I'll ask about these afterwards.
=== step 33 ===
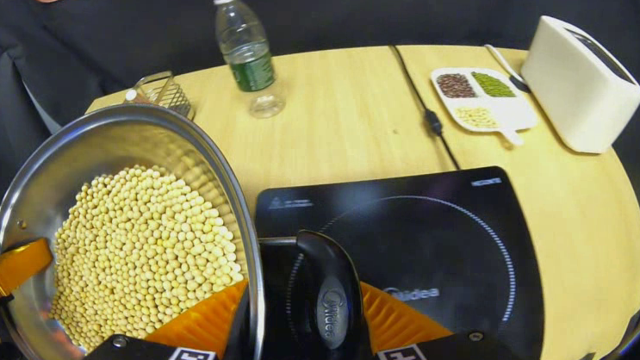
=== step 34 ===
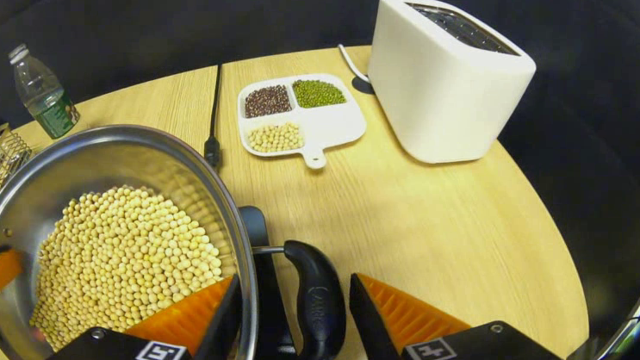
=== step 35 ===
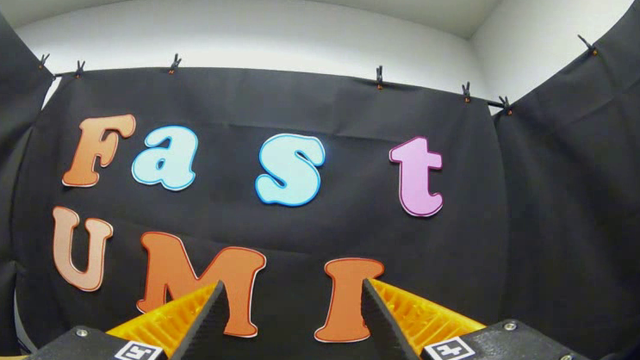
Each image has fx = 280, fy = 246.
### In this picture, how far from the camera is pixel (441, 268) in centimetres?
The depth of pixel (441, 268) is 66.8 cm.

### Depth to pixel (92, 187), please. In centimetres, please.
The distance between the lens and pixel (92, 187) is 57.0 cm.

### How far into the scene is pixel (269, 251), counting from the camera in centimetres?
Looking through the camera, pixel (269, 251) is about 61.6 cm away.

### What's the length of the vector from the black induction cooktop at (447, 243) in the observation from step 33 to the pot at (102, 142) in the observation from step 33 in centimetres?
A straight line from the black induction cooktop at (447, 243) in the observation from step 33 to the pot at (102, 142) in the observation from step 33 would be 26.3 cm long.

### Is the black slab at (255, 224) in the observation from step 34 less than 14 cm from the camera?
nope

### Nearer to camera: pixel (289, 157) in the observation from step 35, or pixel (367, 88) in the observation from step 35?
Looking at pixel (289, 157) in the observation from step 35 and pixel (367, 88) in the observation from step 35, what sits nearer the lens is pixel (289, 157) in the observation from step 35.

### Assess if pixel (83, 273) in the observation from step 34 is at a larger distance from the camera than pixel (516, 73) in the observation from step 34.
nope

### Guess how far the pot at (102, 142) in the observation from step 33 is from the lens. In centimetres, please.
From the lens, the pot at (102, 142) in the observation from step 33 is about 16.7 cm away.

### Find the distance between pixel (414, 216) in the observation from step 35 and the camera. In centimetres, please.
The camera sees pixel (414, 216) in the observation from step 35 at a depth of 70.5 cm.

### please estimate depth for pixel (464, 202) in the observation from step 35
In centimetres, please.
Pixel (464, 202) in the observation from step 35 lies at roughly 74.0 cm from the camera.

